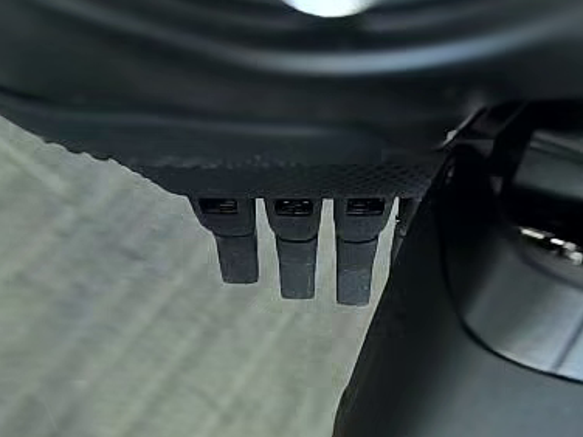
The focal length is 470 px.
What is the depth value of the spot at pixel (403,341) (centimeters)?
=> That's 5.8 cm.
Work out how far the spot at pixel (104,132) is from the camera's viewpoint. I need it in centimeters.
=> Maybe 6.5 cm.
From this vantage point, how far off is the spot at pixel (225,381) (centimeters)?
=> It's 60.8 cm away.
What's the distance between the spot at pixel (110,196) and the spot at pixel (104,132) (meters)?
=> About 0.565 m, straight-line.
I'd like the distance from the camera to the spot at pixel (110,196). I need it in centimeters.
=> The camera is 59.5 cm from the spot at pixel (110,196).
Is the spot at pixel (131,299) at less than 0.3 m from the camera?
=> No
